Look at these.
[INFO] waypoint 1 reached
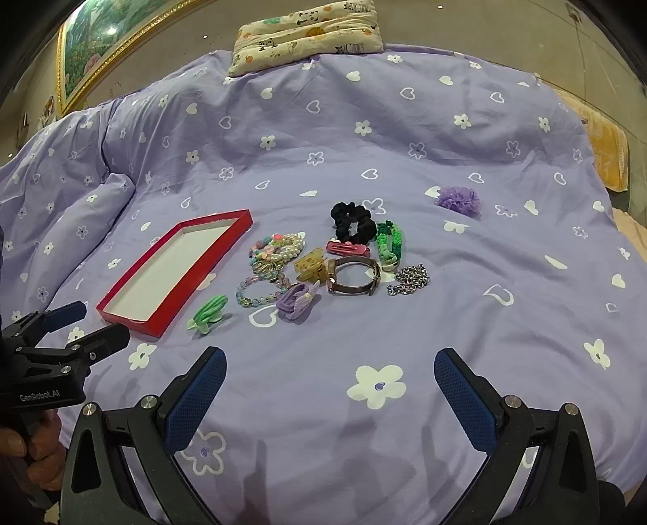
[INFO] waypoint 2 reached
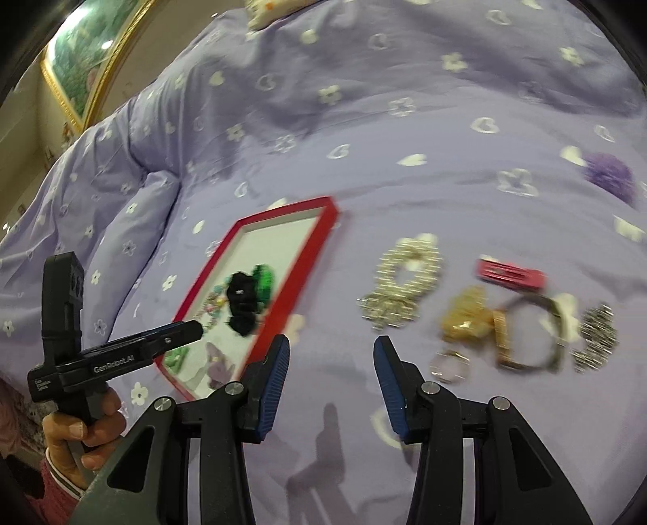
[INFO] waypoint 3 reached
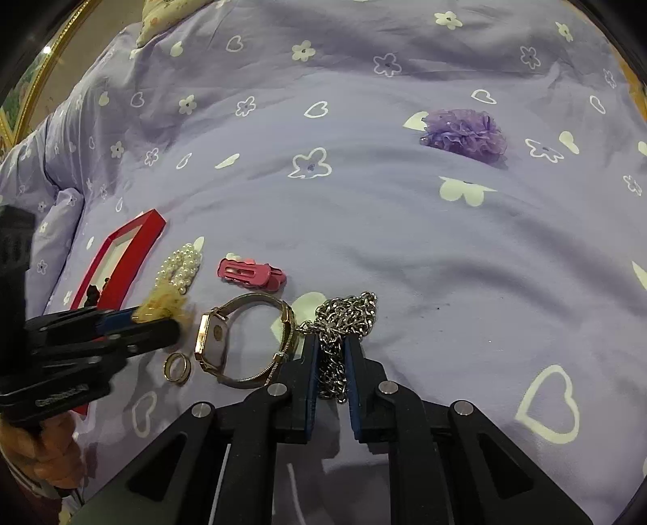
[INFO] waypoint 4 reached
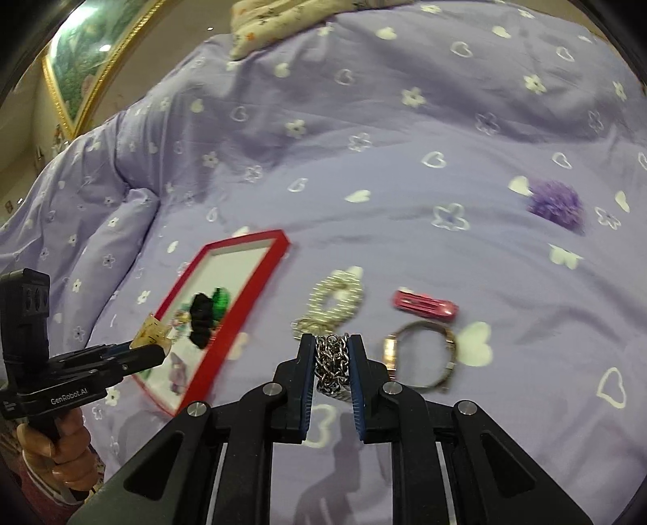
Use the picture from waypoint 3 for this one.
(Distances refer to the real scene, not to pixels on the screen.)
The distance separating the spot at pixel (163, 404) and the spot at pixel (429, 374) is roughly 6.7 in.
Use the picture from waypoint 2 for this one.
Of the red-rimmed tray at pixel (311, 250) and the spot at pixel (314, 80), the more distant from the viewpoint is the spot at pixel (314, 80).
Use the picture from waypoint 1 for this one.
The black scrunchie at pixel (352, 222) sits 14.3 in from the camera.
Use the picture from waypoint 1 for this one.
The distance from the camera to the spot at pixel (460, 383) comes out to 3.2 in.
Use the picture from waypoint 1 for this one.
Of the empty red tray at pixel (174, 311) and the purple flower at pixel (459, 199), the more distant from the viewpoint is the purple flower.
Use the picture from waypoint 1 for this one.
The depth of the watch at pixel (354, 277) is 11.4 in.
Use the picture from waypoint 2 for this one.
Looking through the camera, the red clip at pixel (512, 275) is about 6.1 in away.
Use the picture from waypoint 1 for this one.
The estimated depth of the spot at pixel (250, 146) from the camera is 22.4 in.
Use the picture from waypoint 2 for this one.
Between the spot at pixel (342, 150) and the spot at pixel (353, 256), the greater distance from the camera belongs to the spot at pixel (342, 150).
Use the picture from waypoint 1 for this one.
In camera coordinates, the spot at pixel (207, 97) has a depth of 19.8 in.
